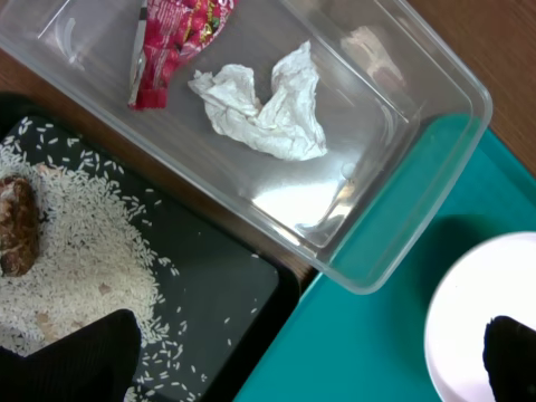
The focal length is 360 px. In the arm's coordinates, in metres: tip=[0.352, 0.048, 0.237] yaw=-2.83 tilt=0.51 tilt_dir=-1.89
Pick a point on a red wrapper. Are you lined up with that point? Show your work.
Red wrapper: pixel (184, 22)
Where the gripper would land: (228, 224)
Gap right in the picture: about -0.035 m
Gap up in the picture: about 0.161 m
Picture right, in the arm's axes = (cos(yaw), sin(yaw)) = (cos(-2.83), sin(-2.83)) = (-0.952, -0.307)
Picture up, in the arm's axes = (-sin(yaw), cos(yaw)) = (0.307, -0.952)
Move = gap right * picture right + gap up * picture up = -0.035 * (-0.952, -0.307) + 0.161 * (0.307, -0.952) = (0.083, -0.143) m
Goal = tip + move = (0.352, 0.048) + (0.083, -0.143) = (0.435, -0.095) m
Length of the move = sqrt(0.083^2 + (-0.143)^2) = 0.165 m
Lined up (within 0.02 m)? 0.165 >= 0.02, so no
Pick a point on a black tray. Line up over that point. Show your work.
Black tray: pixel (229, 284)
Where the gripper would land: (228, 224)
Gap right in the picture: about 0.001 m
Gap up in the picture: about -0.054 m
Picture right, in the arm's axes = (cos(yaw), sin(yaw)) = (cos(-2.83), sin(-2.83)) = (-0.952, -0.307)
Picture up, in the arm's axes = (-sin(yaw), cos(yaw)) = (0.307, -0.952)
Move = gap right * picture right + gap up * picture up = 0.001 * (-0.952, -0.307) + (-0.054) * (0.307, -0.952) = (-0.018, 0.051) m
Goal = tip + move = (0.352, 0.048) + (-0.018, 0.051) = (0.334, 0.099) m
Length of the move = sqrt((-0.018)^2 + 0.051^2) = 0.054 m
Lined up before the move (within 0.02 m)? 0.054 >= 0.02, so no
